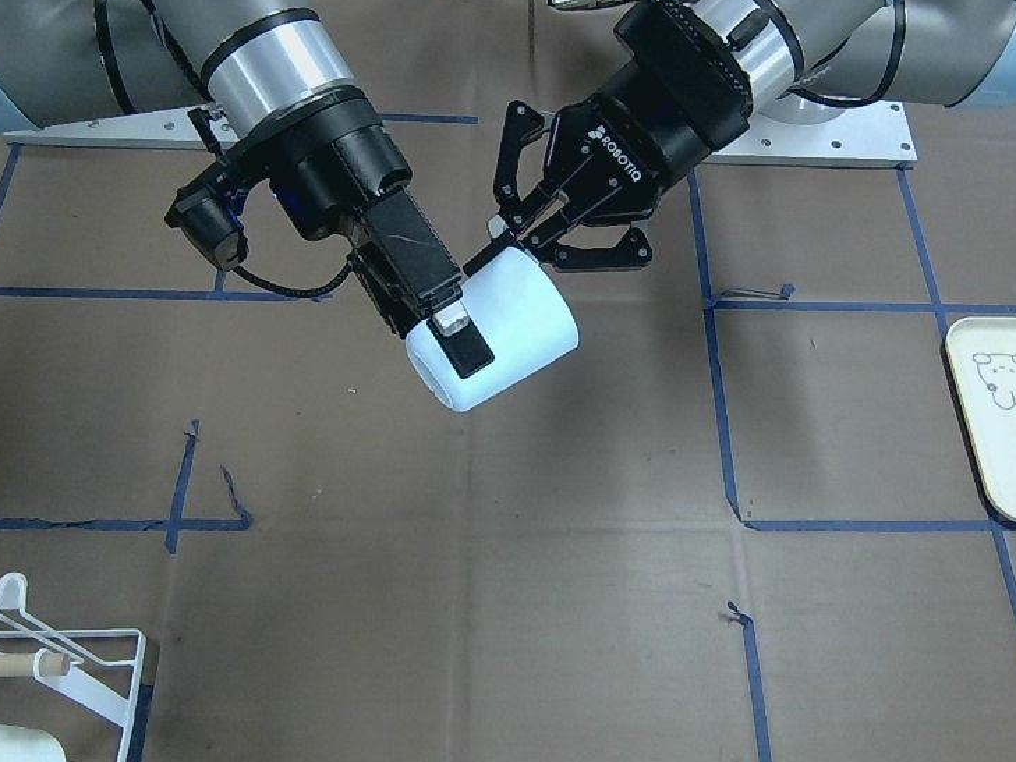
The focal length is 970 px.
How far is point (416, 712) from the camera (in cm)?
77.4
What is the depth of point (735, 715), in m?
0.785
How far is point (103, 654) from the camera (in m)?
0.774
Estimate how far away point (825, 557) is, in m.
0.859
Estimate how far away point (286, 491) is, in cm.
86.1
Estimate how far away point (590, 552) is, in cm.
84.4
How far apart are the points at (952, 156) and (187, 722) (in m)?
0.969
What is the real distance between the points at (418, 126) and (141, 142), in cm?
29.8
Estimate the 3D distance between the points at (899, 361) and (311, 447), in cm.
57.4
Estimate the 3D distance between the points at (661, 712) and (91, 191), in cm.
77.4
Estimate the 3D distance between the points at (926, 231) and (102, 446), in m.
0.853
